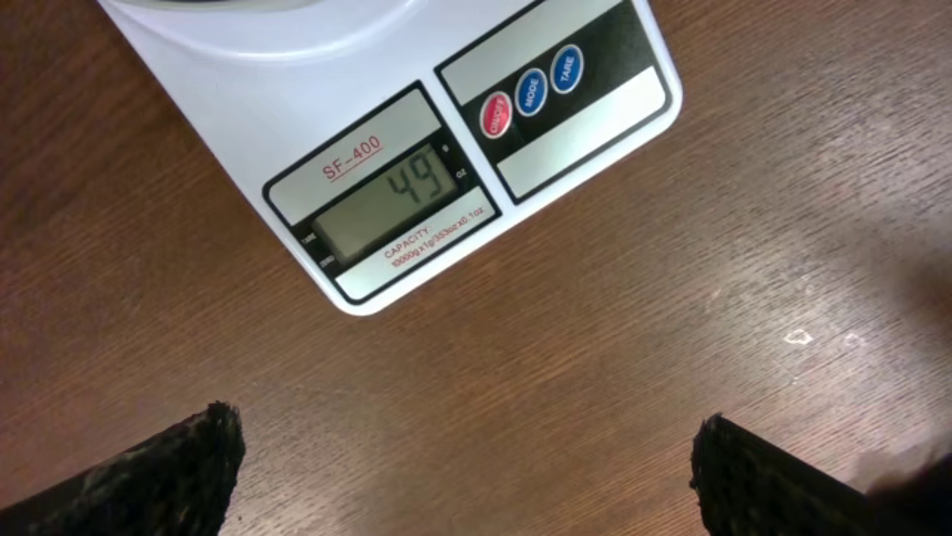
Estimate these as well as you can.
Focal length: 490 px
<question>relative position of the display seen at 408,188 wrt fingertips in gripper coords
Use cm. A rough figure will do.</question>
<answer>left 2 centimeters, up 2 centimeters, forward 10 centimeters</answer>
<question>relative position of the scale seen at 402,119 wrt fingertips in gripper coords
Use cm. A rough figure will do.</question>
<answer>left 3 centimeters, up 5 centimeters, forward 10 centimeters</answer>
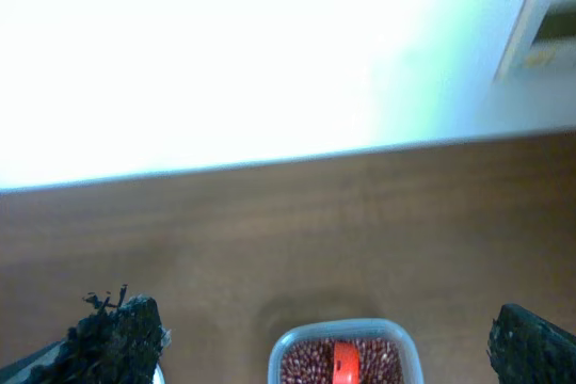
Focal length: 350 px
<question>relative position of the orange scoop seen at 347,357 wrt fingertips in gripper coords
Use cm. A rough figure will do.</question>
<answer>right 2 centimeters, down 25 centimeters, forward 19 centimeters</answer>
